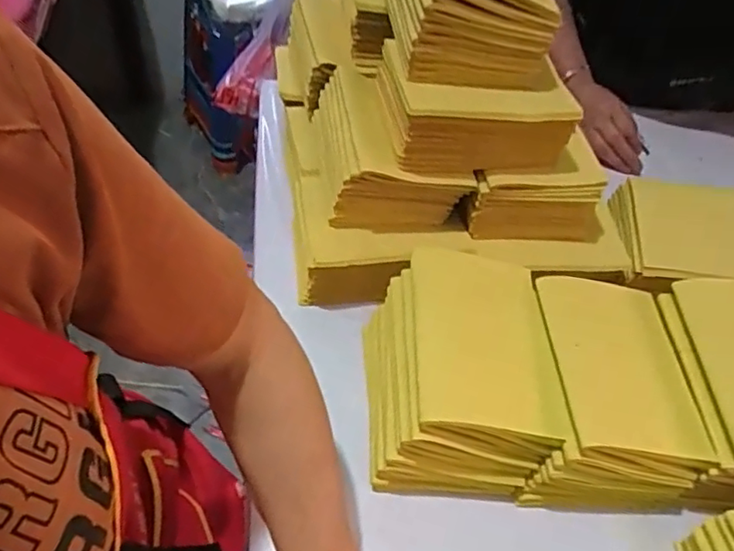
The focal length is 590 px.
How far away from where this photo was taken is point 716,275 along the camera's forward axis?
22.59 inches

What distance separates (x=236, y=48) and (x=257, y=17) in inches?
3.97

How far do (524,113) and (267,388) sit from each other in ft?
1.086

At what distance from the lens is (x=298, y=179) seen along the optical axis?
2.004ft

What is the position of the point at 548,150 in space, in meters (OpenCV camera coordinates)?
(0.168, -0.116, 0.542)

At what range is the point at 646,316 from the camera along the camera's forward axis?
1.683 ft

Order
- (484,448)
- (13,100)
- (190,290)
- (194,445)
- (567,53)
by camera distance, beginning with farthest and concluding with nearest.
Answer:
1. (567,53)
2. (194,445)
3. (484,448)
4. (190,290)
5. (13,100)

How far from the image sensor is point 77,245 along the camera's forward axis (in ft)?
0.741

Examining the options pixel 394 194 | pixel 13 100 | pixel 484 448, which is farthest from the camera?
pixel 394 194

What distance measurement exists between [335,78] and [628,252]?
0.349m

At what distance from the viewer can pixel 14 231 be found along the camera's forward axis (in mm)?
202

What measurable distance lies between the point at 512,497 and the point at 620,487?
8.4 cm

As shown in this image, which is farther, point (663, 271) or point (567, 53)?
point (567, 53)

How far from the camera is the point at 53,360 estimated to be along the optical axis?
23.5 cm

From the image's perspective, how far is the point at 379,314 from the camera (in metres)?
0.555

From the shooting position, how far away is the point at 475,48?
1.603 feet

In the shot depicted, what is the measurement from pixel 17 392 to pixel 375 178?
361mm

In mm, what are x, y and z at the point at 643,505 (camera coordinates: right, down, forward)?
(230, 191, 487)

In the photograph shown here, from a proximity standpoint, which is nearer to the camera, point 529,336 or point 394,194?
point 529,336

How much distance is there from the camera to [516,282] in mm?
515

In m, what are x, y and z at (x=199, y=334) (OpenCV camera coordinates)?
(-0.085, 0.030, 0.299)

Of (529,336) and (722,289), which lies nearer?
(529,336)

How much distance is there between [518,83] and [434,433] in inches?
12.41
